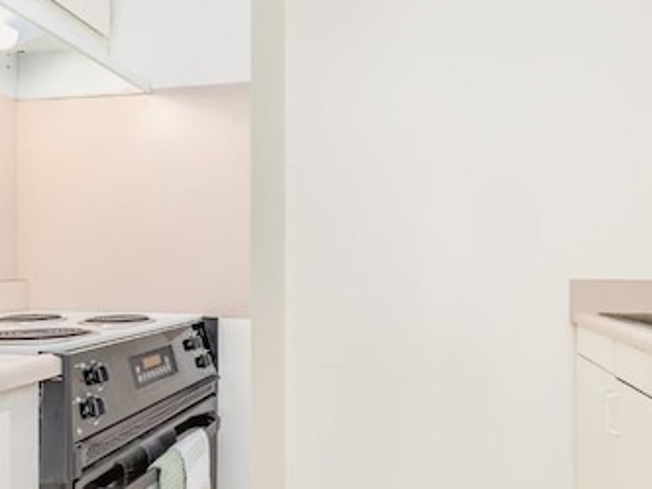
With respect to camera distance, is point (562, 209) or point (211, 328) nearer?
point (211, 328)

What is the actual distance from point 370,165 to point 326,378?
30.3 inches

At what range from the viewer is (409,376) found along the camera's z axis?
211 centimetres

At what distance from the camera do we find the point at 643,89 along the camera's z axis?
2016 millimetres

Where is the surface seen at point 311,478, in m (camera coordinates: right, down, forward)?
(-0.05, 0.85, 2.16)

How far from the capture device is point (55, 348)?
109 centimetres

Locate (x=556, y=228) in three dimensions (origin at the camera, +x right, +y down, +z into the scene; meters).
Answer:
(0.77, -0.05, 2.05)

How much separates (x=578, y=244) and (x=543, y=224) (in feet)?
0.42

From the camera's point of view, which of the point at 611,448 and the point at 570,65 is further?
the point at 570,65

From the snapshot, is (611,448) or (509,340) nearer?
(611,448)

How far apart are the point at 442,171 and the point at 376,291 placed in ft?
1.56

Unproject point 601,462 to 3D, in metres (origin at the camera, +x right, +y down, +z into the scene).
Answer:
(0.76, 0.61, 1.68)

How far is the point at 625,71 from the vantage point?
6.66 ft

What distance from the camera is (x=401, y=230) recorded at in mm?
2126

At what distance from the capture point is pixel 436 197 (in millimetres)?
2115

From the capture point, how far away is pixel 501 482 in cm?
205

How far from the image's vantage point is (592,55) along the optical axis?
205 cm

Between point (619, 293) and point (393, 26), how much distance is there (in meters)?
1.18

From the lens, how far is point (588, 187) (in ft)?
6.68

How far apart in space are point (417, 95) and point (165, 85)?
0.85m

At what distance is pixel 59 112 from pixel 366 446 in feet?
5.01
